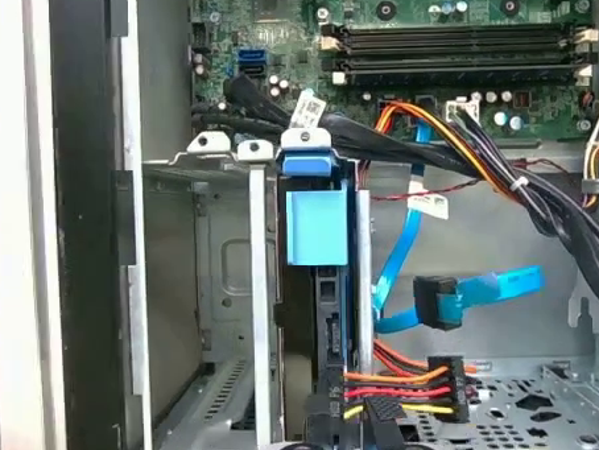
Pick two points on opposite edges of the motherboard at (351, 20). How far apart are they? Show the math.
Actual size ≈ 24.2 cm
Edge pixels: (191, 20), (591, 20)
Apparent size = 591 - 191 = 400 px
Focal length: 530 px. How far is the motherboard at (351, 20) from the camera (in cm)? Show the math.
Distance from the camera = focal length * actual size / apparent size = 530 * 24.2 / 400 = 32.1 cm
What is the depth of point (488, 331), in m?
0.340
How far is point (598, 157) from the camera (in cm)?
29.6
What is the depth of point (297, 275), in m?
0.188
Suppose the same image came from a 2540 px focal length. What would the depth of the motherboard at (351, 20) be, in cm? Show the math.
Distance from the camera = focal length * actual size / apparent size = 2540 * 24.2 / 400 = 153.7 cm
